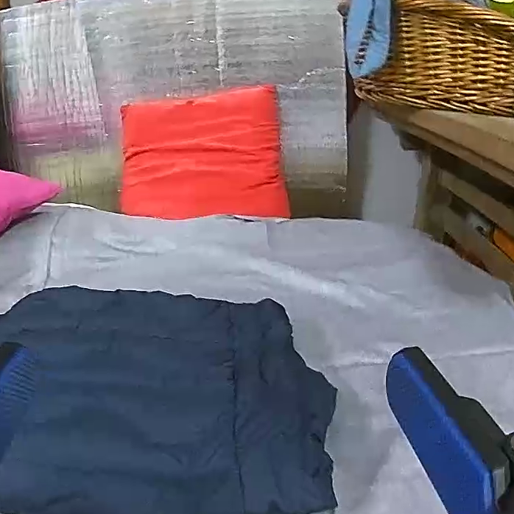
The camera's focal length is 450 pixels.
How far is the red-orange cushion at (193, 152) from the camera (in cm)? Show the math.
Actual span ≈ 39.6 cm
Endpoints: (123, 153), (280, 151)
Apparent span = √((280 − 123)² + (153 − 151)²) = 157 px
Distance = focal length × actual span ÷ apparent span = 450 × 39.6 ÷ 157 = 113.5 cm
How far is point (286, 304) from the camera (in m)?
0.645
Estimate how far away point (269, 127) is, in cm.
111.1
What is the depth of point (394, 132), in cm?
118.4
